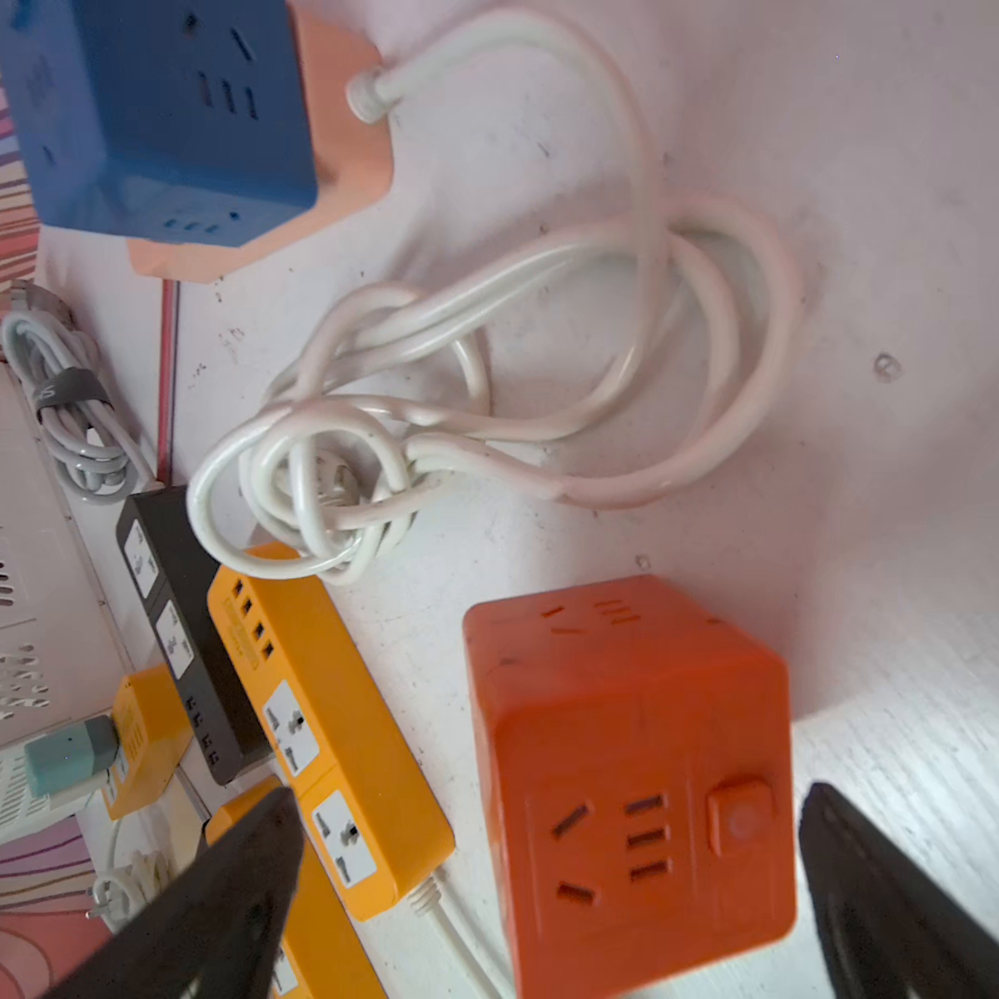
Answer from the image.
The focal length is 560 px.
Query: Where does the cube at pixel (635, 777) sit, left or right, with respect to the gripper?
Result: Right
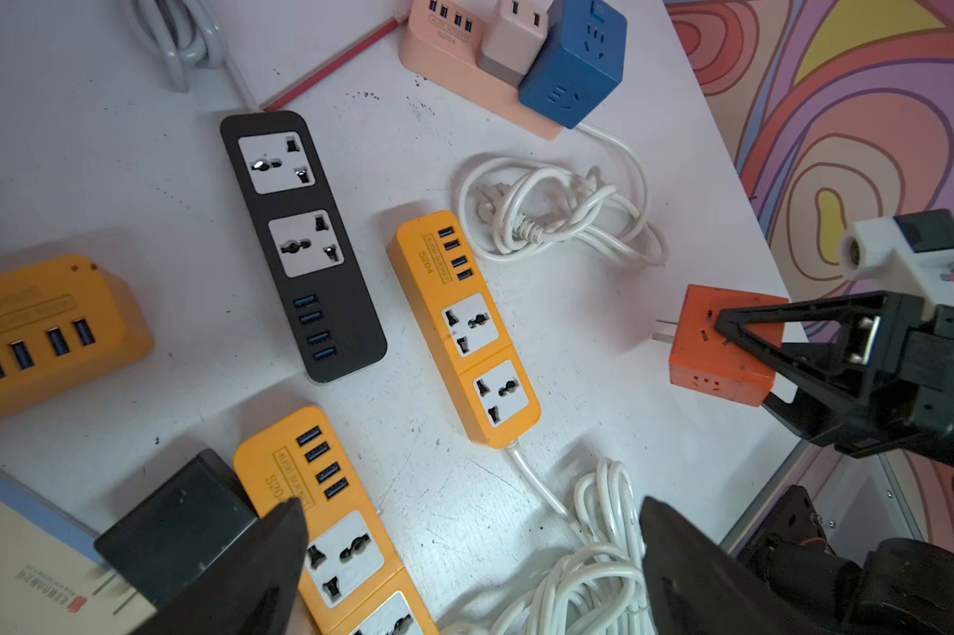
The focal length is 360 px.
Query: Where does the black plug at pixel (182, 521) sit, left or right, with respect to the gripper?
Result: Left
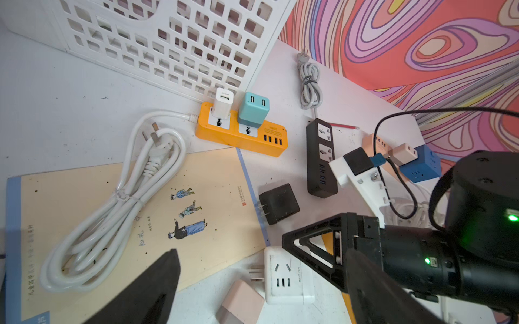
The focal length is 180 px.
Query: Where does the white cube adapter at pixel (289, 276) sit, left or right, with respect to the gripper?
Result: Right
